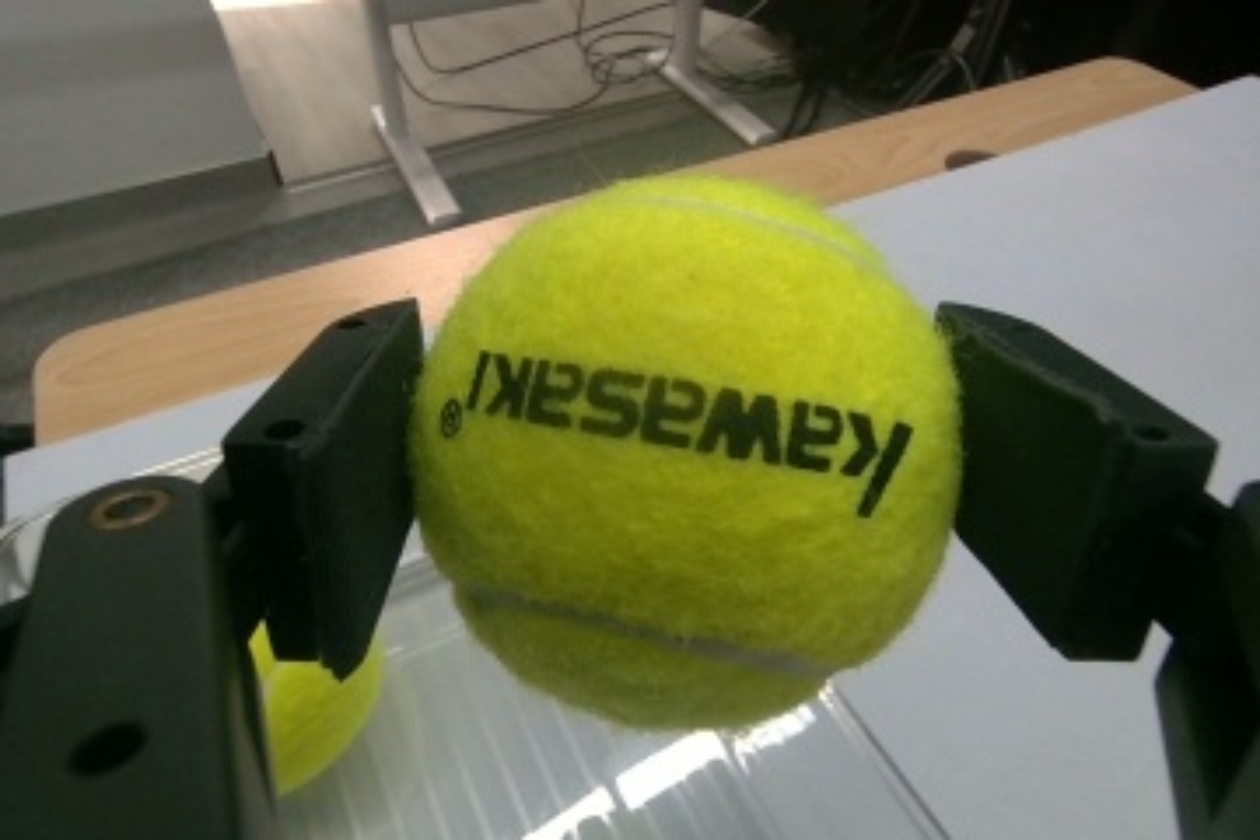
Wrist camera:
breadth of the tennis ball at [684, 428] (centimeters) ... 7
